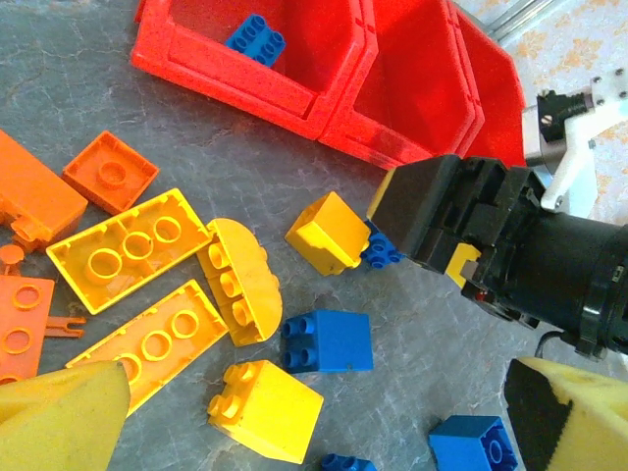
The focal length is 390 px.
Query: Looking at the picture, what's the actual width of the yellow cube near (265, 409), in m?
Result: roughly 0.047 meters
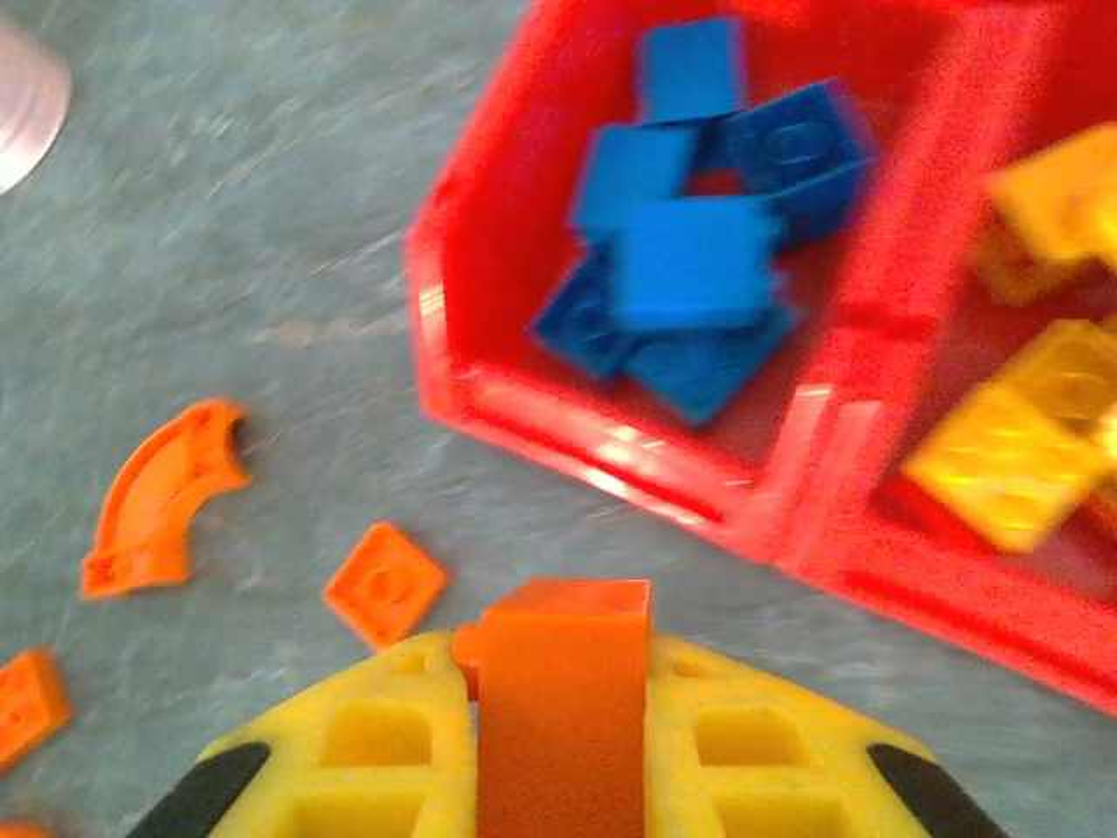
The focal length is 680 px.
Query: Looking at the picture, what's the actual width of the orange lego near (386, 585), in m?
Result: roughly 0.034 meters
